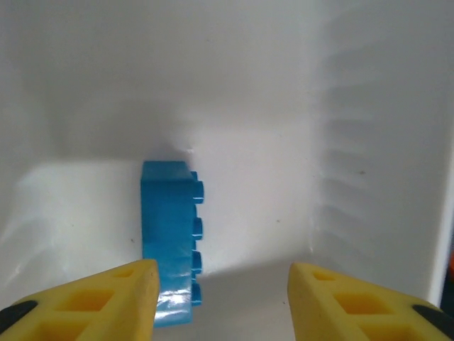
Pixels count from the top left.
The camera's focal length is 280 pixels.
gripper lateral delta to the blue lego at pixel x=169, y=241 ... left by 2 cm
